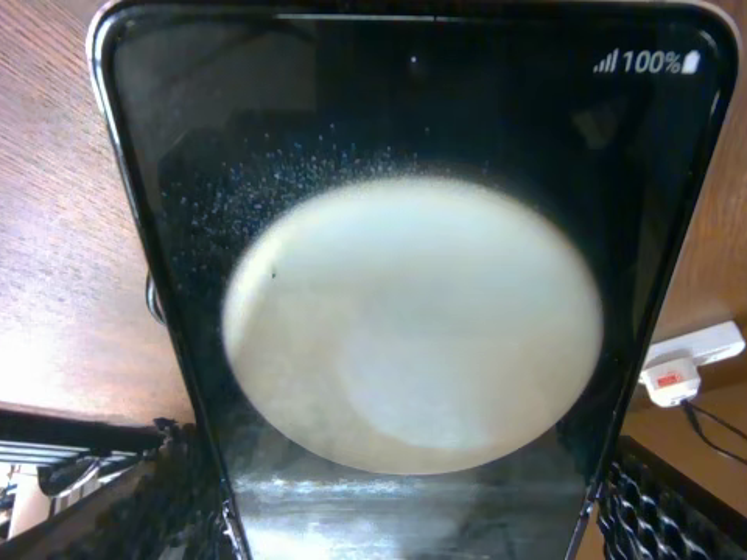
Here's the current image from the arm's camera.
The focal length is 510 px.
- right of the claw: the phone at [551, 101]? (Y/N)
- Y
